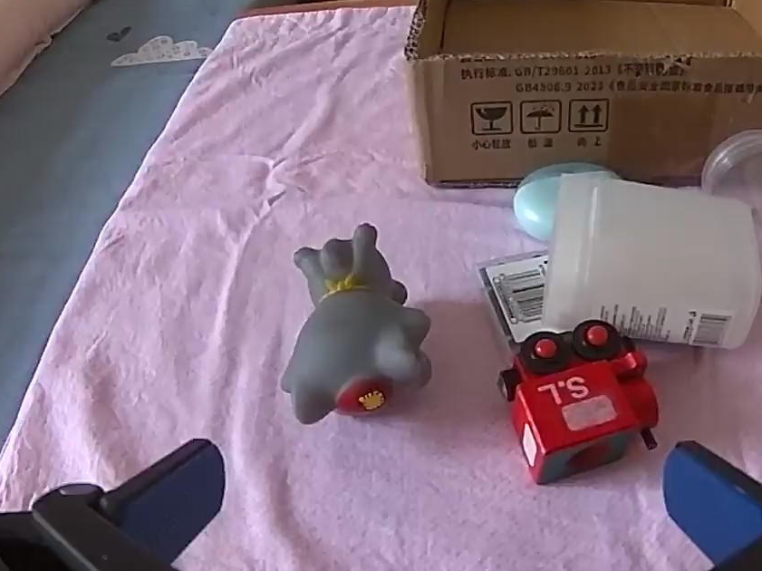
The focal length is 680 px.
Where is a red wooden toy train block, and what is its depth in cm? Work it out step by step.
Position in the image: (581, 395)
Edge pixels: (559, 333), (603, 463)
Apparent span = √((603 - 559)² + (463 - 333)²) = 137 px
True span ≈ 5.0 cm
Depth = focal length · true span / apparent span = 680 · 5.0 / 137 = 24.8 cm
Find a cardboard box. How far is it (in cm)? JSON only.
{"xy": [616, 88], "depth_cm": 31.1}
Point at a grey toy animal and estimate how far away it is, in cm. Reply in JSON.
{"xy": [360, 346], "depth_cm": 23.5}
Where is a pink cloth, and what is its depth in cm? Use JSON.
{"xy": [409, 517], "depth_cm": 22.9}
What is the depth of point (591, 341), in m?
0.244
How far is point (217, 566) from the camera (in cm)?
21.6
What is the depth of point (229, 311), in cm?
30.5
